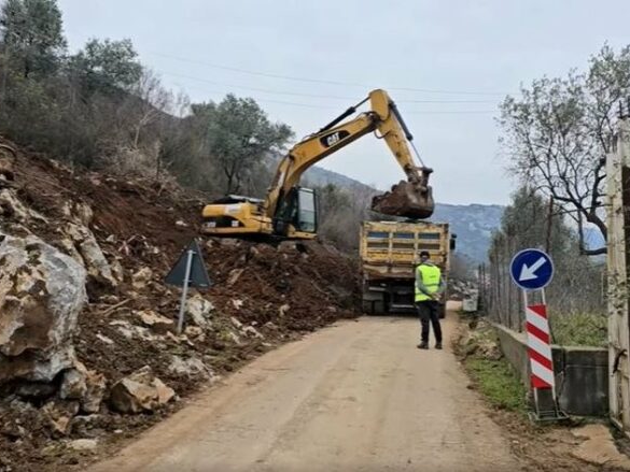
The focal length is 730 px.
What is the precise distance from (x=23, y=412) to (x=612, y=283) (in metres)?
5.46

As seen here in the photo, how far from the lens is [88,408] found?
23.5 ft

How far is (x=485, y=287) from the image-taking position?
20648mm

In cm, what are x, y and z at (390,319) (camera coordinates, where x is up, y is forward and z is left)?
(-216, 1873, -193)

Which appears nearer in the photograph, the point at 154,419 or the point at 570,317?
the point at 154,419

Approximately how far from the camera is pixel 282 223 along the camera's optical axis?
20455mm

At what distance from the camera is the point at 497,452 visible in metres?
6.67

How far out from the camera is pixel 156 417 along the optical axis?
24.6ft

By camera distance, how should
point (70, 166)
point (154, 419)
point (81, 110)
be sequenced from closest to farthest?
1. point (154, 419)
2. point (70, 166)
3. point (81, 110)

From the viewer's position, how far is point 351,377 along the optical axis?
994 cm

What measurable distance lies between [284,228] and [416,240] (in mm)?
3902

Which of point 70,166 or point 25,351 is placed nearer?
point 25,351

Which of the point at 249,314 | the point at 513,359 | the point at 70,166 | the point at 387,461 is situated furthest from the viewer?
the point at 70,166

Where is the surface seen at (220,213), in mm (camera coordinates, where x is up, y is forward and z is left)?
(630, 20232, 2644)

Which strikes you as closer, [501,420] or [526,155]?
[501,420]

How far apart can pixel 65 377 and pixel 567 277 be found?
868cm

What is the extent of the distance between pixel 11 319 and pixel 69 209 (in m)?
7.30

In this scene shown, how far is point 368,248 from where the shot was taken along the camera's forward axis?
1911 cm

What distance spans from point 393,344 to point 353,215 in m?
45.1

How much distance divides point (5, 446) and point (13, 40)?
27.0 meters

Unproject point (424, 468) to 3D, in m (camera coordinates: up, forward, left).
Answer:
(-1.93, 6.06, -0.91)

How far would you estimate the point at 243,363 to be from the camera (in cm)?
1081

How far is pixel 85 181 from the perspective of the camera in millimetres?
17455
